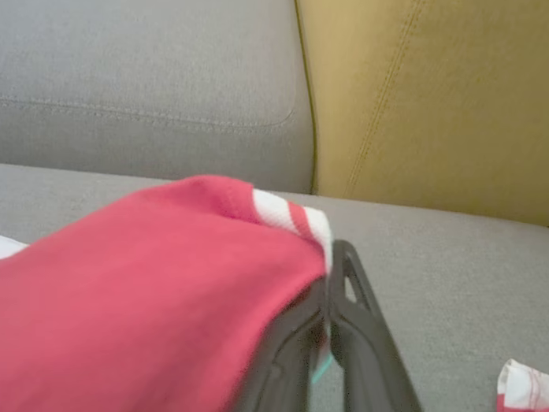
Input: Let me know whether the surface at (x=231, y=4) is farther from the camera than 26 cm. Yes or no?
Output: Yes
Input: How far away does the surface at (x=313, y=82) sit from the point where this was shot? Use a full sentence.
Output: The photo places the surface at (x=313, y=82) at a depth of 55.4 cm.
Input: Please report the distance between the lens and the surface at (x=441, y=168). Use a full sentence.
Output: The camera is separated from the surface at (x=441, y=168) by 38.0 cm.
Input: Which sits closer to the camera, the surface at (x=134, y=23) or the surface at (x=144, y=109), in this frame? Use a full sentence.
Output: Weighing the surface at (x=134, y=23) against the surface at (x=144, y=109) for camera distance, the nearer is the surface at (x=144, y=109).
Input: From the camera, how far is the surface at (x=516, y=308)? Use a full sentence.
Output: From the look of it, the surface at (x=516, y=308) is 23.8 cm from the camera.
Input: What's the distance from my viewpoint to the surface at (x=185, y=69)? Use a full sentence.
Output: The surface at (x=185, y=69) sits 45.1 cm from the camera.
